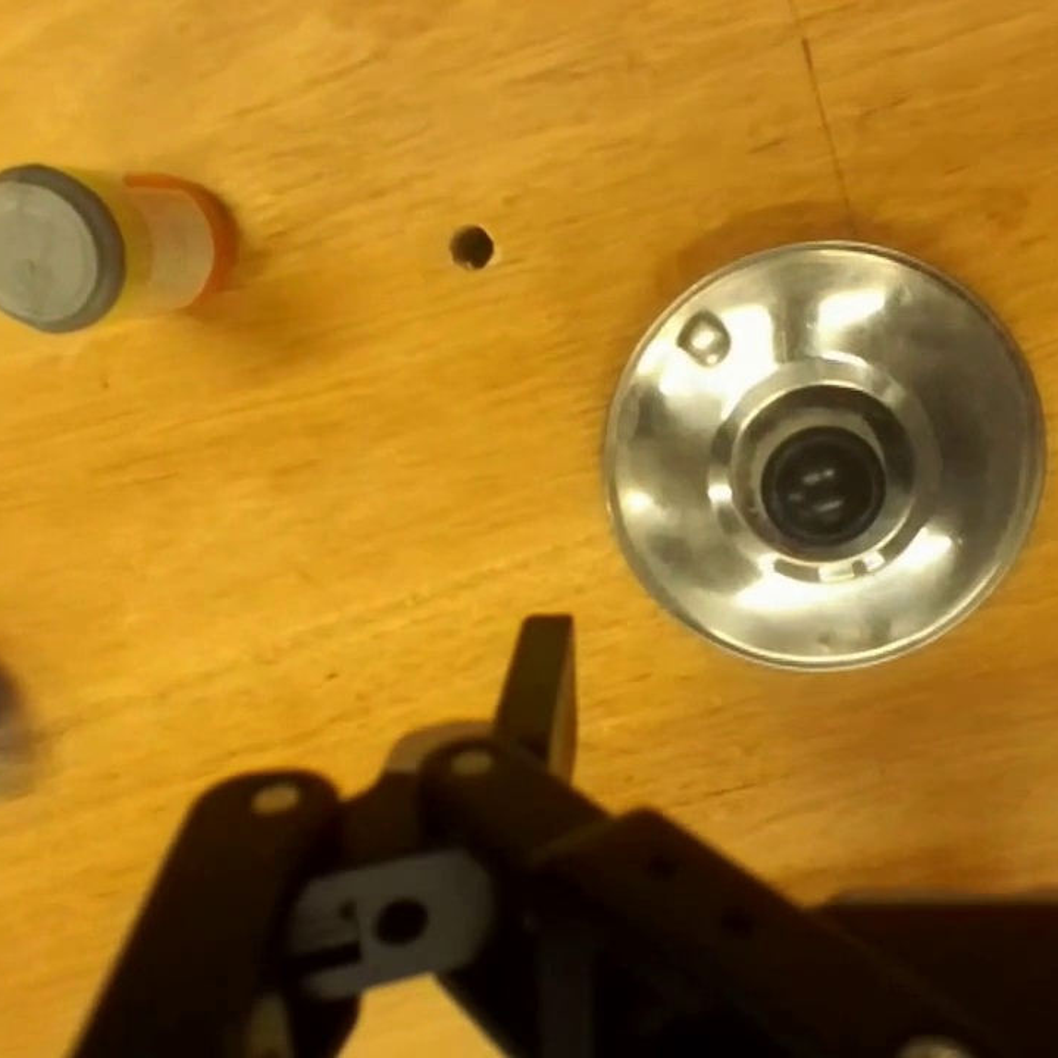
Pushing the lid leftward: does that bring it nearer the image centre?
yes
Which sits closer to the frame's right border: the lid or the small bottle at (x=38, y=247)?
the lid
